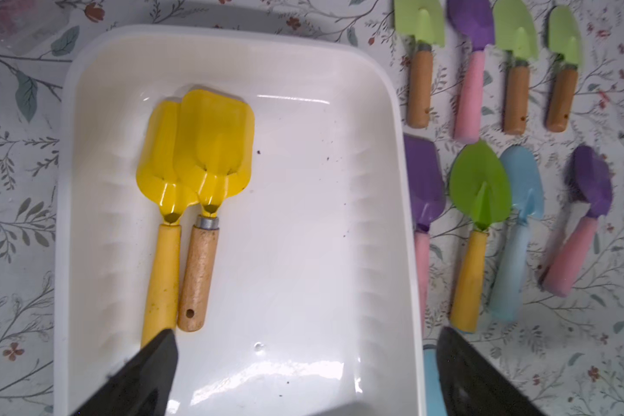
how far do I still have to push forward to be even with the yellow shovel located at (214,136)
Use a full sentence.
Moving straight along its axis, the tool tip reaches the level of the yellow shovel located at (214,136) after 7 in.
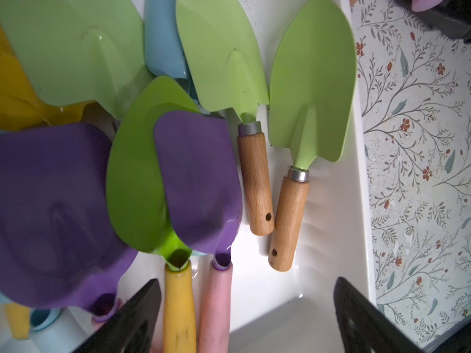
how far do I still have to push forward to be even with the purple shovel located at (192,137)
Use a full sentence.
Moving straight along its axis, the tool tip reaches the level of the purple shovel located at (192,137) after 2 in.
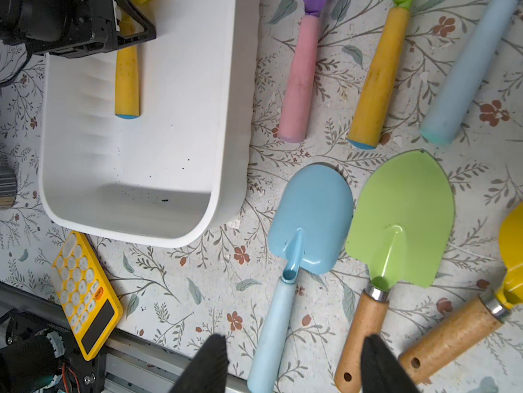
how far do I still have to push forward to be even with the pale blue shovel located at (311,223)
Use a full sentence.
Moving straight along its axis, the tool tip reaches the level of the pale blue shovel located at (311,223) after 6 in.
